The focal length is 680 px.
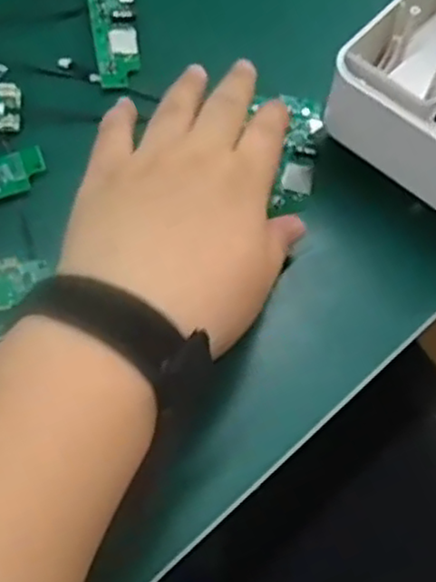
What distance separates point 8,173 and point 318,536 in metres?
0.357

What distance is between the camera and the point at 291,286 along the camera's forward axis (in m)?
0.356

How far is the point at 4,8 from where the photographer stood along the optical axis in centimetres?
39.1

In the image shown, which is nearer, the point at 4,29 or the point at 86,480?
the point at 86,480

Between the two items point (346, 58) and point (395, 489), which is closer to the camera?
point (346, 58)

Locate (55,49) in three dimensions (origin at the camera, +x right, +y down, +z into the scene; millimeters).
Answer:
(-88, -130, 383)

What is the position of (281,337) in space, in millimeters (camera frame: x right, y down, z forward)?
(33, 24, 353)

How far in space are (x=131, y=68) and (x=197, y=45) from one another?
4.6 centimetres

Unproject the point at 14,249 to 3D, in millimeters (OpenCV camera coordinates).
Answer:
(-102, -20, 343)

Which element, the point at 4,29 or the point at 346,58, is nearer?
the point at 346,58

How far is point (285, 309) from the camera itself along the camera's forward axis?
0.355 meters

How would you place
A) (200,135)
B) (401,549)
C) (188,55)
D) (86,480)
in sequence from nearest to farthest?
1. (86,480)
2. (200,135)
3. (188,55)
4. (401,549)

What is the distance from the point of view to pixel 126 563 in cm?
29.8

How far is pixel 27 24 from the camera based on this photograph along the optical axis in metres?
0.388

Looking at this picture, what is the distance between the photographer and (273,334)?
0.350 metres

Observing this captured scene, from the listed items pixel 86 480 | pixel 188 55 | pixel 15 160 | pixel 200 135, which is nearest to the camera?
pixel 86 480

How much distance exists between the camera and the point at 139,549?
0.996 feet

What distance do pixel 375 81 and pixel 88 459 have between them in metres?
0.208

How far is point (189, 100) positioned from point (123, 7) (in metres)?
0.099

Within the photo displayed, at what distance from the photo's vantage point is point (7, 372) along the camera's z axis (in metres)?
0.214

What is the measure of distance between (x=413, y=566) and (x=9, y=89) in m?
0.428

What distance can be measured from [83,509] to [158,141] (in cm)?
15.9

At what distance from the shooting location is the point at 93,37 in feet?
1.253
